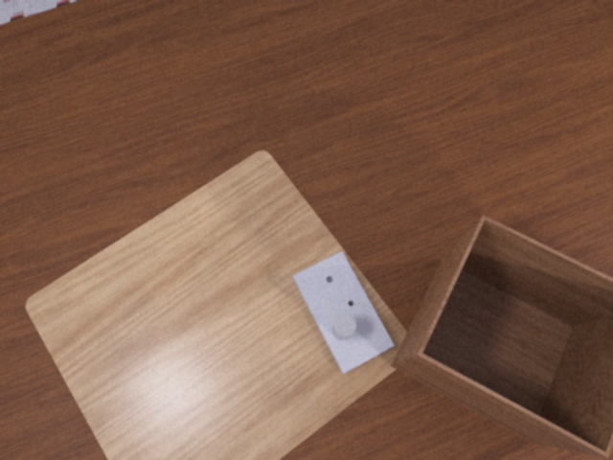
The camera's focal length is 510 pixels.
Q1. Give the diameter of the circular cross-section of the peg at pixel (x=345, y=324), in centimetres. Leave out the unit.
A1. 1.8

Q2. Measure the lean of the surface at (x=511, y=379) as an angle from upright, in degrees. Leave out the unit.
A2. 90

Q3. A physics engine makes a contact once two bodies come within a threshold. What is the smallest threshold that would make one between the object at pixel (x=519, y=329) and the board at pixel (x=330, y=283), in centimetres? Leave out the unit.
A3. 0.5

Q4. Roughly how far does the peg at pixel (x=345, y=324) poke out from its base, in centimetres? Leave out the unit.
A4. 3.4

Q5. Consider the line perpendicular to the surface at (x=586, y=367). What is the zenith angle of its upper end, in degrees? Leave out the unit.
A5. 90

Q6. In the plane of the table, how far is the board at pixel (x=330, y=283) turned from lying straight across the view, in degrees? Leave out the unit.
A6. 63

